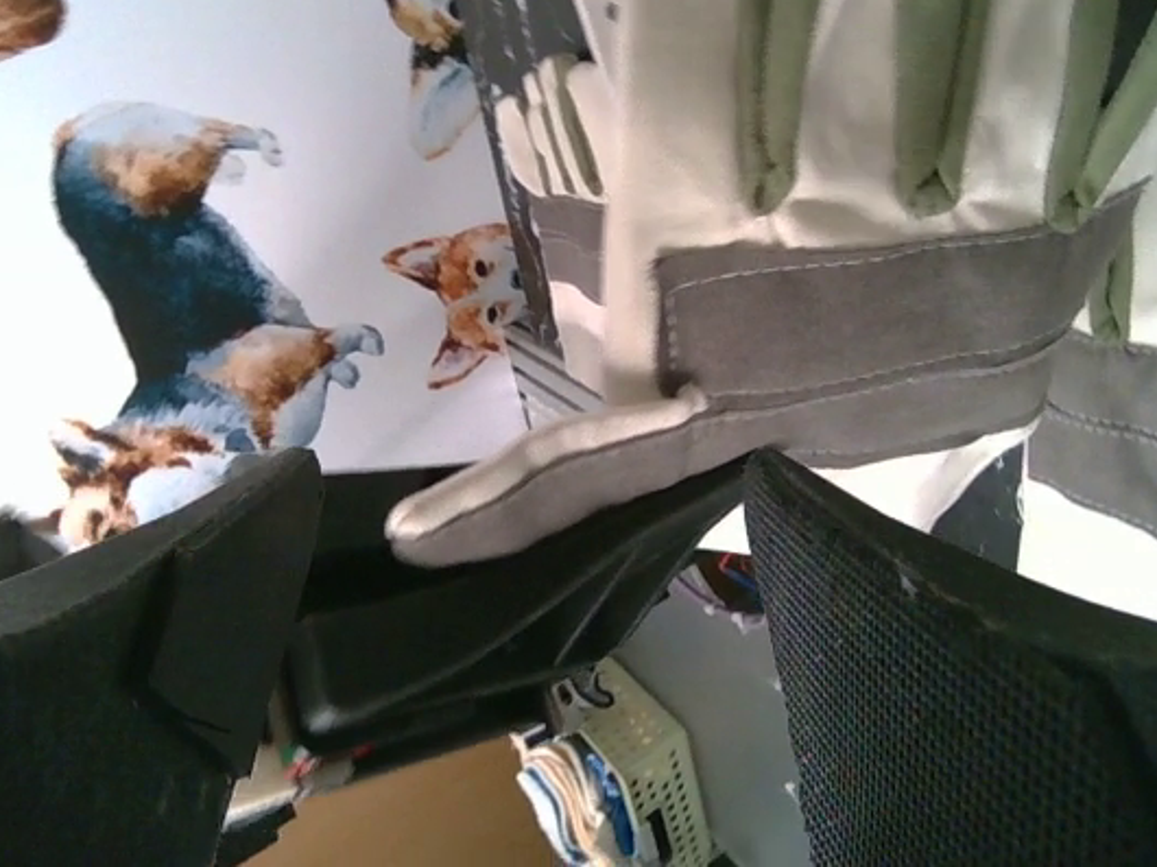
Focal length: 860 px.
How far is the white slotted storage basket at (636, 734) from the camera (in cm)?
82.6
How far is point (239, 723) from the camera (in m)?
0.108
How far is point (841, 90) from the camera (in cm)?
15.3
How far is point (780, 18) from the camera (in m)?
0.146
